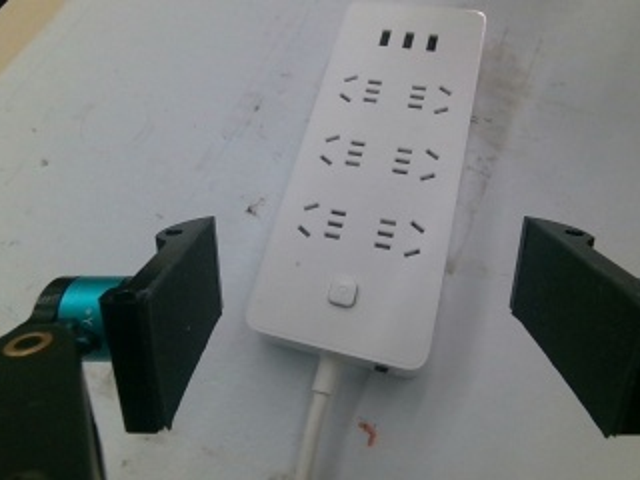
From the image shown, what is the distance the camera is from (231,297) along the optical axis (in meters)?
0.240

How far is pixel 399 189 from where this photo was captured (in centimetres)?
21.9

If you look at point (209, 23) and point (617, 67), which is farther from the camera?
point (209, 23)

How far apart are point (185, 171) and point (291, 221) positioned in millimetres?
98

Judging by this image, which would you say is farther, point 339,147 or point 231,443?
point 339,147

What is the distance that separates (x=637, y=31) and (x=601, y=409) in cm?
29.5

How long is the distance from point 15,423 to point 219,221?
211 mm

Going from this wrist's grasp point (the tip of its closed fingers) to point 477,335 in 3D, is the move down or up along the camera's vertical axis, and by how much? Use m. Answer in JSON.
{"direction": "down", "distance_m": 0.040}

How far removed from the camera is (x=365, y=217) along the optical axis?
0.708 ft

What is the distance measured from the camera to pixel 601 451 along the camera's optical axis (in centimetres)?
18.9

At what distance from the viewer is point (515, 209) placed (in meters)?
0.237

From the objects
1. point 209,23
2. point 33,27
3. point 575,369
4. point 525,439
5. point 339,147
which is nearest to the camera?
point 575,369

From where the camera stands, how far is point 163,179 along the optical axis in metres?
0.278

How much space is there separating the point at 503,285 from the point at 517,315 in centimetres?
10.8

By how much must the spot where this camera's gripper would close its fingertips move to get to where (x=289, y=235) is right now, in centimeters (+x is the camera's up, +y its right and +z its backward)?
(1.0, -2.7, -10.4)

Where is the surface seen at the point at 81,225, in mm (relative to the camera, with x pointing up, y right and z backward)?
(9, -149, -273)

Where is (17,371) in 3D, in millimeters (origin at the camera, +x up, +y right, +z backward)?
(-18, -43, -61)

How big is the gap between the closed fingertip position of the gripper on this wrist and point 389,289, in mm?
90

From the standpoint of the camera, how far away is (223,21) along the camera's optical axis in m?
0.325

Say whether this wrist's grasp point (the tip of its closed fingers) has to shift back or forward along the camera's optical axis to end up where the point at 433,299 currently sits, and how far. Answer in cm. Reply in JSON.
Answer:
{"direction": "forward", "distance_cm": 8.2}

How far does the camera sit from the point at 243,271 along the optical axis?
0.805 ft

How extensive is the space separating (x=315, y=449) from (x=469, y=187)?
0.527ft

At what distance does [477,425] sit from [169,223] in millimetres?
201

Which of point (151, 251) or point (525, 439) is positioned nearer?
point (525, 439)

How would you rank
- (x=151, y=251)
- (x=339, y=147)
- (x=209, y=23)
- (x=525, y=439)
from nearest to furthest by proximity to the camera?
1. (x=525, y=439)
2. (x=339, y=147)
3. (x=151, y=251)
4. (x=209, y=23)

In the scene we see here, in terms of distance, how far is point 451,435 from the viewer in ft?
0.654

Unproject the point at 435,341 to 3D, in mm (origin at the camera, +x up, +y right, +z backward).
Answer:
(-51, 58, -216)
